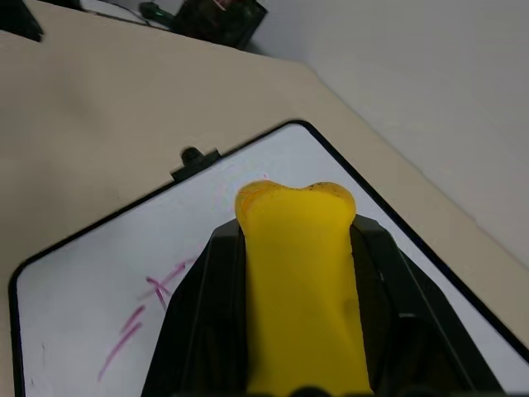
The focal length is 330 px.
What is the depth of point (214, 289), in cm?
6.8
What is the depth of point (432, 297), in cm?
6.5
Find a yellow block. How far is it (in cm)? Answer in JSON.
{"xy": [306, 342], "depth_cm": 7.2}
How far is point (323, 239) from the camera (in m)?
0.082
